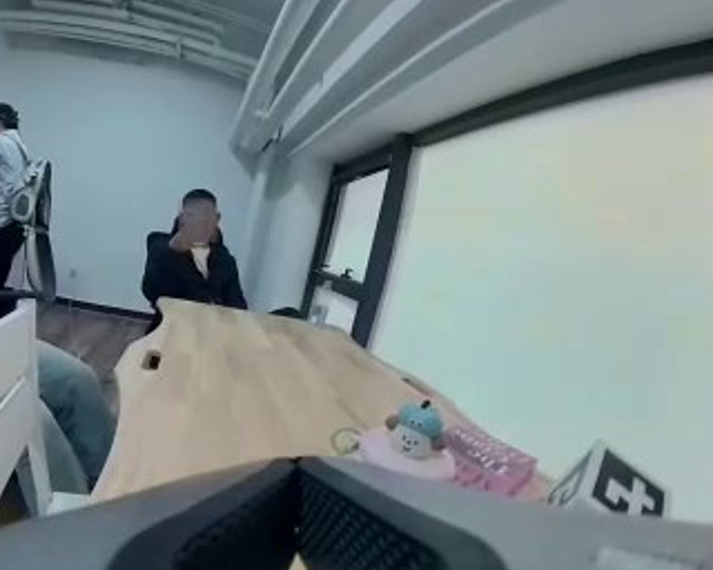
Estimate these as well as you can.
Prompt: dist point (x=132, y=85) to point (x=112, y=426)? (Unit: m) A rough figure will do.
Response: 3.35

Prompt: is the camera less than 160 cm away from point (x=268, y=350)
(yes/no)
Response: Yes.

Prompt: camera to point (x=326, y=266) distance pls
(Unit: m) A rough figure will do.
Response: 2.55

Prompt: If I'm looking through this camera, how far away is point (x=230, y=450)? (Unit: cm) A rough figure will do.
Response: 40

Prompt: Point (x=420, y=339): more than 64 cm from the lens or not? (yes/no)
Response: Yes.

